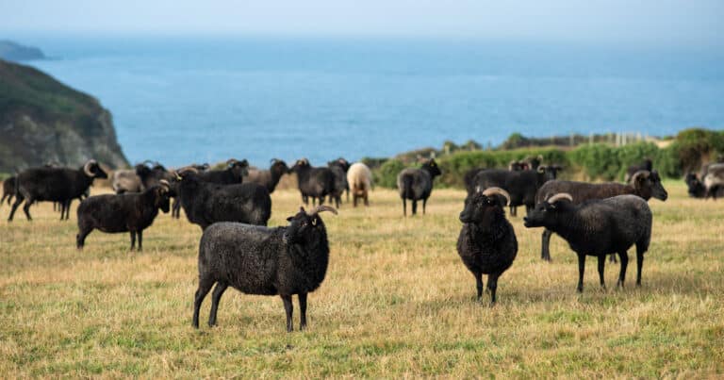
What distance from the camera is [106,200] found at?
2055 centimetres

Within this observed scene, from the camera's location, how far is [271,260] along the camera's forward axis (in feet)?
38.7

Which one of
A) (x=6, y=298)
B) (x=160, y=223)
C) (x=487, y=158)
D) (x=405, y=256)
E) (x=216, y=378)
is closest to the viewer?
(x=216, y=378)

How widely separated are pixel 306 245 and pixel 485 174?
14.6 meters

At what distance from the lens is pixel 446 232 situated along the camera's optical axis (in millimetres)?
23562

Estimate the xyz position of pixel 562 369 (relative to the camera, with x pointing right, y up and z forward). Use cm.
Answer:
(222, -199, 983)

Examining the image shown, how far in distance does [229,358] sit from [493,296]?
473 cm

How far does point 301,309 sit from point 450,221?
578 inches

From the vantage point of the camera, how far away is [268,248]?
11.9m

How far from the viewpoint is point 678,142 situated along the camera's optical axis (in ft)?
170

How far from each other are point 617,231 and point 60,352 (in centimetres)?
872

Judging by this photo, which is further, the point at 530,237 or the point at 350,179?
the point at 350,179

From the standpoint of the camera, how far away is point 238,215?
2019 cm

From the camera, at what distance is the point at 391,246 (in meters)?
20.7

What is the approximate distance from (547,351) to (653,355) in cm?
121

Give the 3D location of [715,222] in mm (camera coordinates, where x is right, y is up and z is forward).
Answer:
(9939, -902, 24922)

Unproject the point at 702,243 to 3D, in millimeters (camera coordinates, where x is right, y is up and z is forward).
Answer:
(7855, -1239, 20406)

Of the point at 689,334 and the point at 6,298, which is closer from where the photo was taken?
the point at 689,334

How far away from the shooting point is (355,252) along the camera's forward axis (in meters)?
20.0

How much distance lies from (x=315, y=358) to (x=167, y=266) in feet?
27.8

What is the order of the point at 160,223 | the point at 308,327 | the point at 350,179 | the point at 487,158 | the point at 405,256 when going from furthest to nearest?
1. the point at 487,158
2. the point at 350,179
3. the point at 160,223
4. the point at 405,256
5. the point at 308,327

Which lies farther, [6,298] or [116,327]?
[6,298]

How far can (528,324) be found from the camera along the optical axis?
12109 millimetres
